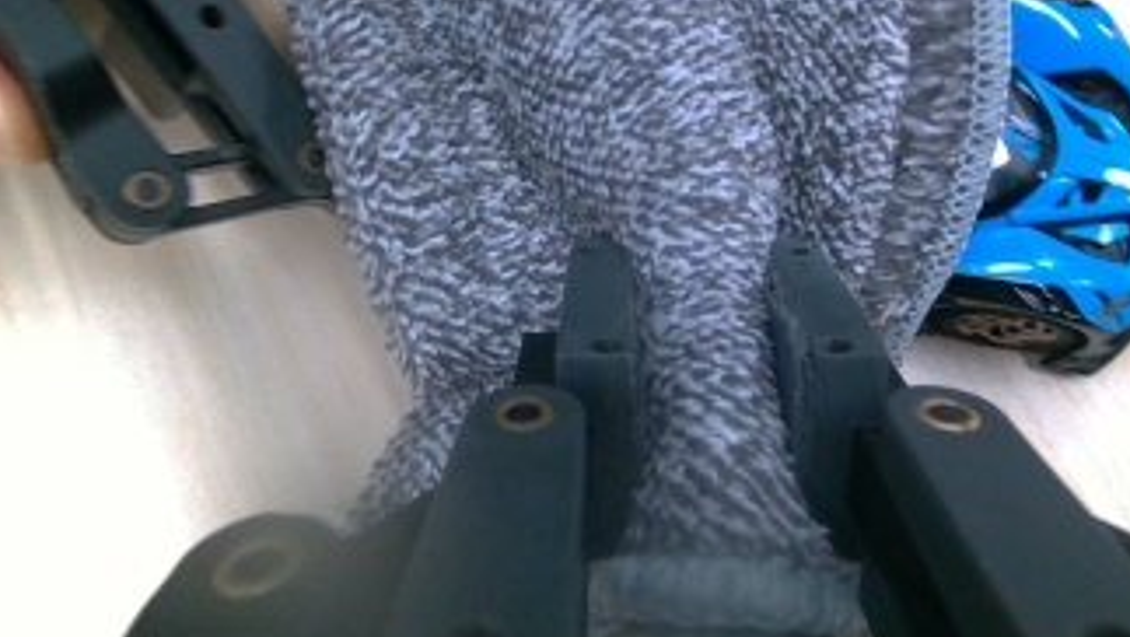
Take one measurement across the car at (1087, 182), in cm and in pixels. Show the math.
True size ≈ 6.1 cm
Edge pixels: (1039, 367), (1125, 42)
Size in the image = sqrt((1125 - 1039)^2 + (367 - 42)^2) = 336 px
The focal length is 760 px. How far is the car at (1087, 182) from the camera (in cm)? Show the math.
Depth = focal length * true size / size in the image = 760 * 6.1 / 336 = 13.8 cm
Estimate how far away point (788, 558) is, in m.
0.07
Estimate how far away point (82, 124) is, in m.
0.09
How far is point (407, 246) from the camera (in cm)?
9.1
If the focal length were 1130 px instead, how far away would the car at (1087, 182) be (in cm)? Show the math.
Depth = focal length * true size / size in the image = 1130 * 6.1 / 336 = 20.5 cm
